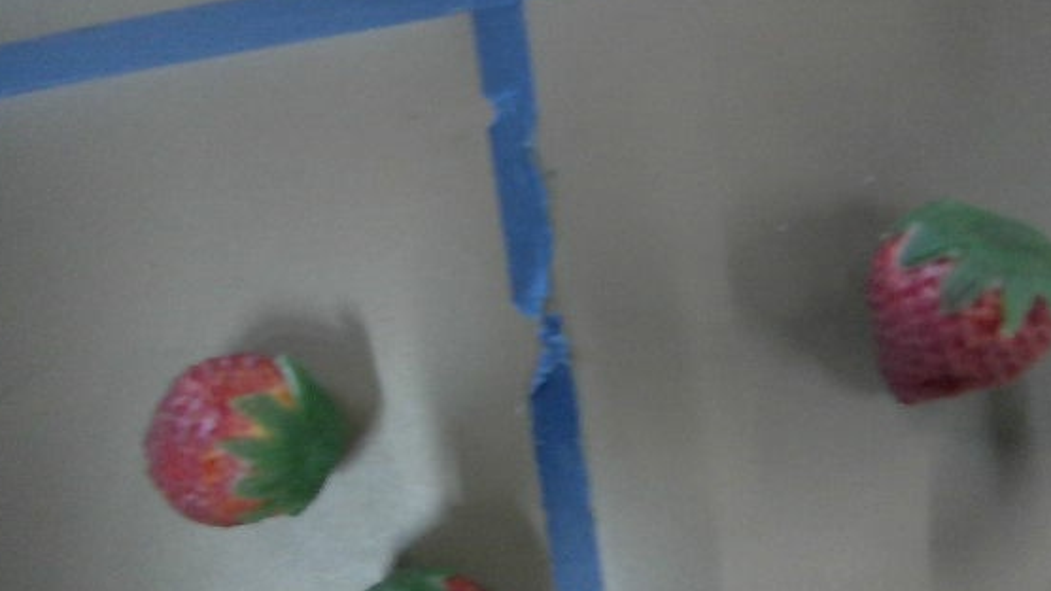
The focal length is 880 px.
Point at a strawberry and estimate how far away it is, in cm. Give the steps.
Position in the image: (974, 291)
Edges: (954, 202), (991, 385)
Apparent span = sqrt((991 - 954)**2 + (385 - 202)**2) = 187 px
Actual span ~ 3.1 cm
Depth = focal length * actual span / apparent span = 880 * 3.1 / 187 = 14.6 cm
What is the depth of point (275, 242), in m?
0.169
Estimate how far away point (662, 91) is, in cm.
16.2
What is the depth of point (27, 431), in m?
0.177
